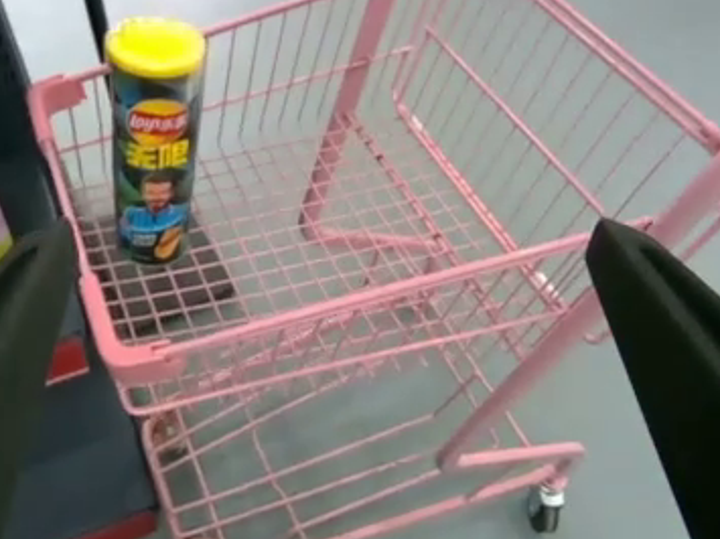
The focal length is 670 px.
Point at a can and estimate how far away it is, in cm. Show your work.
Position in the image: (155, 140)
Edges: (114, 141), (193, 141)
Size in the image = 193 − 114 = 79 px
Actual size ≈ 5.8 cm
Depth = focal length × actual size / size in the image = 670 × 5.8 / 79 = 49.2 cm
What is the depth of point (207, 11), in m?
2.00
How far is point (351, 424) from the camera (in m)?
1.11
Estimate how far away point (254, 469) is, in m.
1.06
